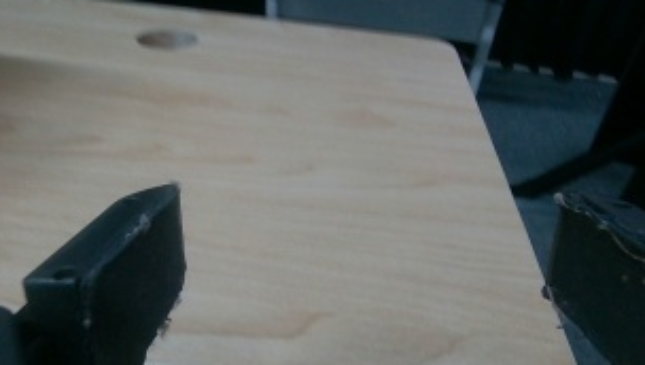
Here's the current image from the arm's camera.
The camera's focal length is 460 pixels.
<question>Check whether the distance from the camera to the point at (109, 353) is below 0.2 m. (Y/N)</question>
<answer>Y.</answer>
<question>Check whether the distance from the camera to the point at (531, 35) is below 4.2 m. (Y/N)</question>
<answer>Y.</answer>
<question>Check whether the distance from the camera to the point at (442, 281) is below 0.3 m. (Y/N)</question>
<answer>Y.</answer>
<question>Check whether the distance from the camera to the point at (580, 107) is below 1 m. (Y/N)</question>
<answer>N.</answer>
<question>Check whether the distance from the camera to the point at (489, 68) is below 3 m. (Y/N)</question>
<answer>Y.</answer>
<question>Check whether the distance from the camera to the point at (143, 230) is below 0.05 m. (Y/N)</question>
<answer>N.</answer>
